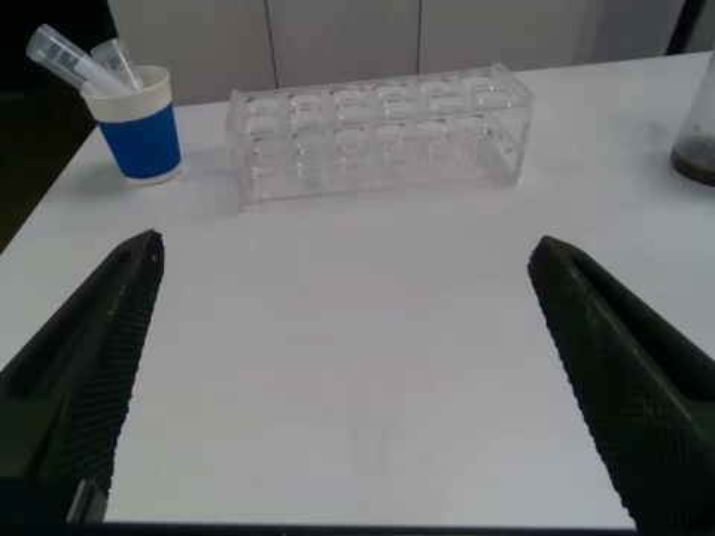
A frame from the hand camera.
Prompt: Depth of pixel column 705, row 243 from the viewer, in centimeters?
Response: 36.1

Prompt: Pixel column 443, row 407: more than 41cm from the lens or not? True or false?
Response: false

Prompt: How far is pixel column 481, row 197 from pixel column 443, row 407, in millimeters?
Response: 206

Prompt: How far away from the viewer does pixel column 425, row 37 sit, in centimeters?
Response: 131.2

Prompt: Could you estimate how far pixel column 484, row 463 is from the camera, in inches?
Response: 9.4

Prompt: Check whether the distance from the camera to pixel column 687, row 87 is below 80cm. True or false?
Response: true

